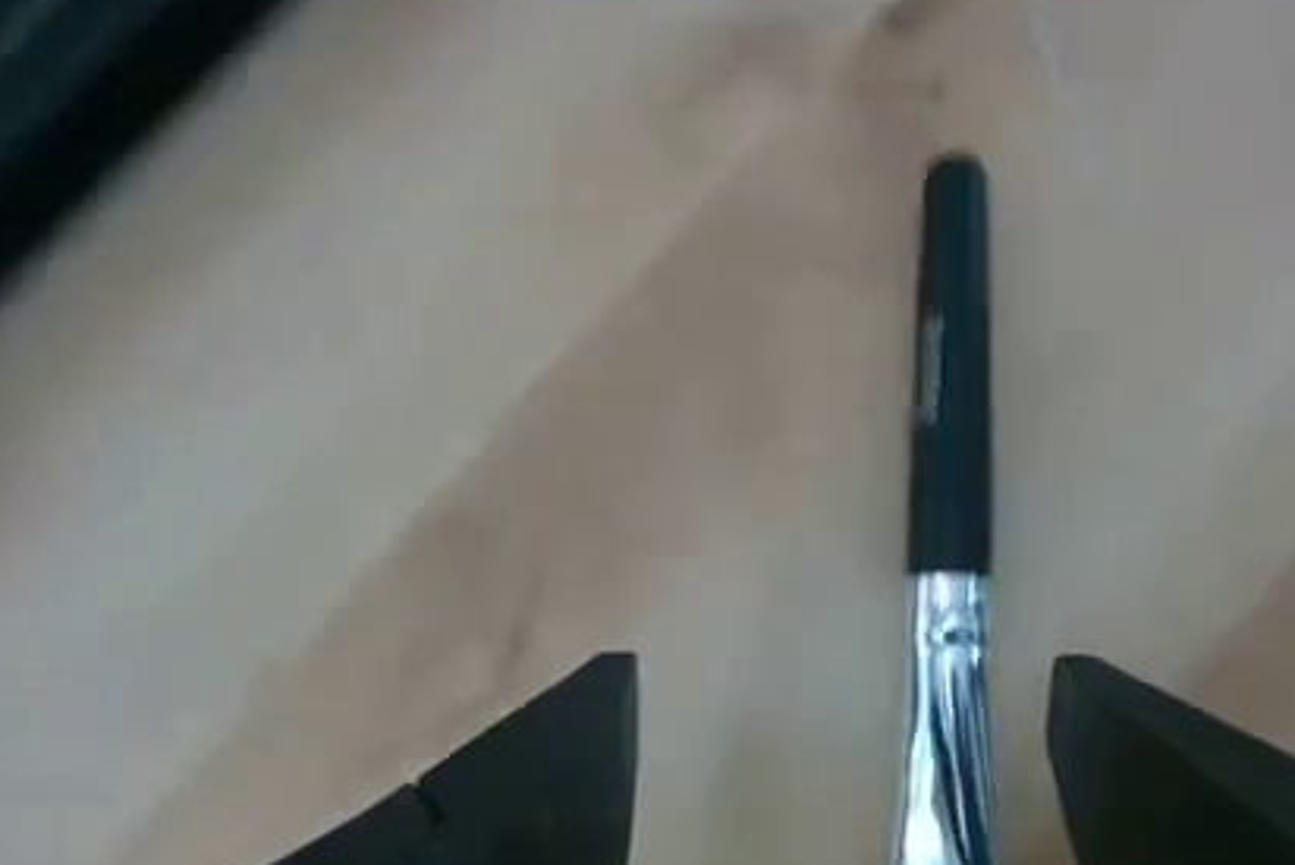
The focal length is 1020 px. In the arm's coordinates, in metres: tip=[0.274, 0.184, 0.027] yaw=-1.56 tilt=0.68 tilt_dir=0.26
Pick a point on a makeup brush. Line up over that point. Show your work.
Makeup brush: pixel (941, 426)
Where the gripper would land: (884, 743)
Error right in the picture ≈ 0.011 m
Error up in the picture ≈ 0.045 m
Picture right, in the arm's axes = (cos(yaw), sin(yaw)) = (cos(-1.56), sin(-1.56)) = (0.011, -1.000)
Picture up, in the arm's axes = (-sin(yaw), cos(yaw)) = (1.000, 0.011)
Move = error right × picture right + error up × picture up = 0.011 × (0.011, -1.000) + 0.045 × (1.000, 0.011) = (0.045, -0.011) m
New position = tip + move = (0.274, 0.184) + (0.045, -0.011) = (0.319, 0.173) m
Distance to move = √(0.045² + (-0.011)²) = 0.046 m
Lined up before the move (within 0.02 m)? 0.046 ≥ 0.02, so no
